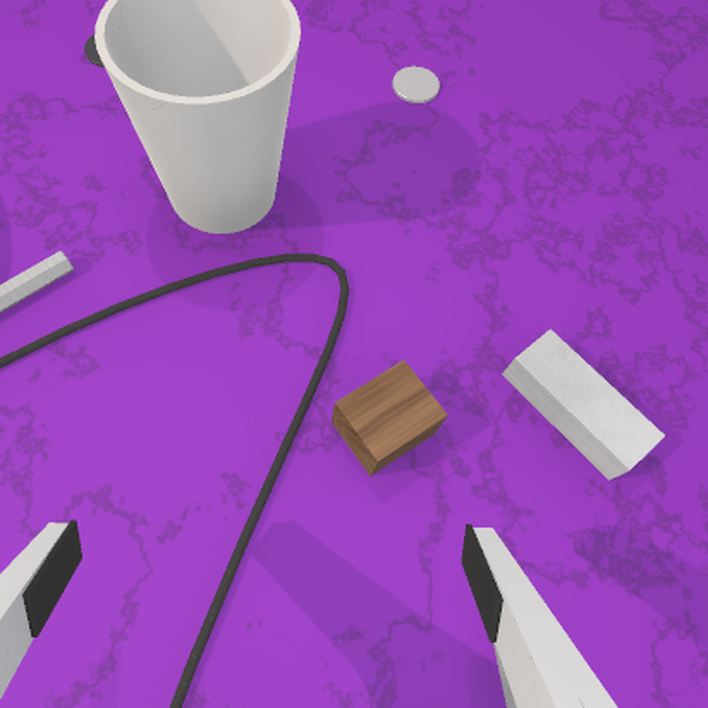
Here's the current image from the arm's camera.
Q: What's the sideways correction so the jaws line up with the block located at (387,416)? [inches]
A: right 1.5
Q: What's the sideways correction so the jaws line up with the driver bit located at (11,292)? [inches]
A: left 4.3
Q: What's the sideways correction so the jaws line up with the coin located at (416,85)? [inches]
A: right 2.5
